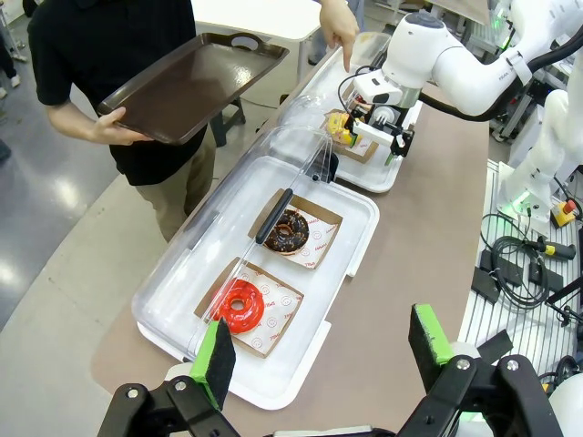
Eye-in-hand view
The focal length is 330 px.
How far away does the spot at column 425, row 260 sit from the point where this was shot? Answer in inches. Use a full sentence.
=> The spot at column 425, row 260 has a depth from the camera of 27.4 in.
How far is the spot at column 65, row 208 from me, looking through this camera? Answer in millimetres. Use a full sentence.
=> The spot at column 65, row 208 lies at roughly 1666 mm from the camera.
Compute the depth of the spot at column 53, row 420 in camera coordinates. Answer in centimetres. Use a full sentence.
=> Seen from the camera, the spot at column 53, row 420 lies at a depth of 106.4 cm.
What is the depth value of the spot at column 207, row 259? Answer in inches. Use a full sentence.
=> The estimated depth of the spot at column 207, row 259 from the camera is 24.4 in.
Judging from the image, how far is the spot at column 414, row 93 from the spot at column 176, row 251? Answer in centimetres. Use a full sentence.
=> Going straight from the spot at column 414, row 93 to the spot at column 176, row 251 covers 53.7 cm.
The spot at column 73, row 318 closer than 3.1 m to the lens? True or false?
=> true
